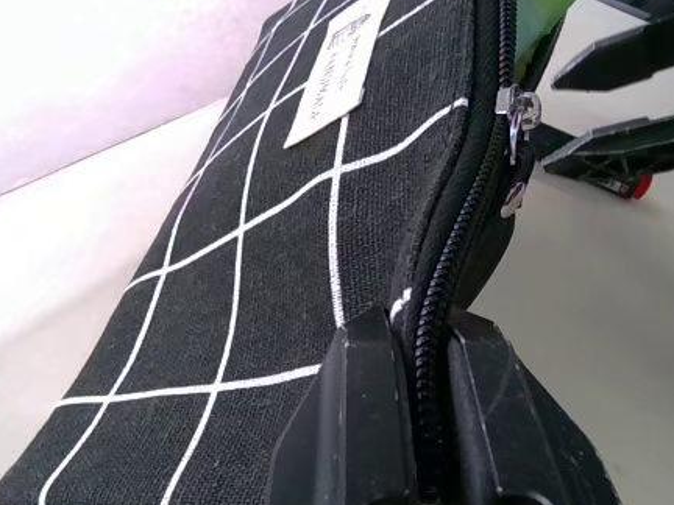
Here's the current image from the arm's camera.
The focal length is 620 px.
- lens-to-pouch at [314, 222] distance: 14.7 centimetres
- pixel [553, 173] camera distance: 31.7 centimetres
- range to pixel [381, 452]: 6.3 centimetres
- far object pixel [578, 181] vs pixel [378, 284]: pixel [578, 181]
